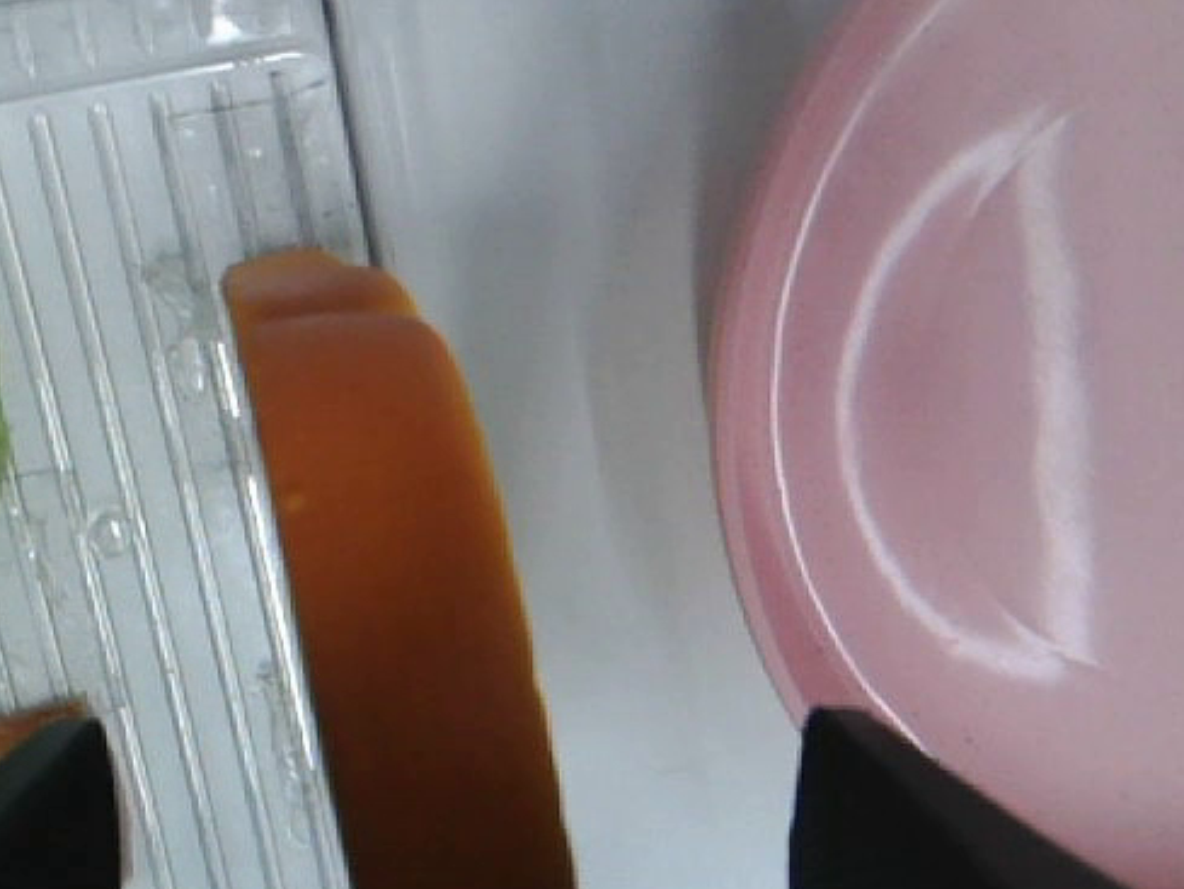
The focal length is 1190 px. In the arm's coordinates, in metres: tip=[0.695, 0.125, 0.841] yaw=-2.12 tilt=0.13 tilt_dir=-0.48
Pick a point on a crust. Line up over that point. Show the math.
Crust: pixel (434, 756)
Spot straight below the gripper: (450, 799)
Error right in the image ~ -0.001 m
Error up in the image ~ 0.016 m
Image right, in the arm's axes = (cos(yaw), sin(yaw)) = (cos(-2.12), sin(-2.12)) = (-0.522, -0.853)
Image up, in the arm's axes = (-sin(yaw), cos(yaw)) = (0.853, -0.522)
Move = error right * image right + error up * image up = -0.001 * (-0.522, -0.853) + 0.016 * (0.853, -0.522) = (0.014, -0.007) m
Target = tip + move = (0.695, 0.125) + (0.014, -0.007) = (0.709, 0.118) m
Length of the move = sqrt(0.014**2 + (-0.007)**2) = 0.016 m
Lined up already (within 0.02 m)? 0.016 < 0.02, so yes
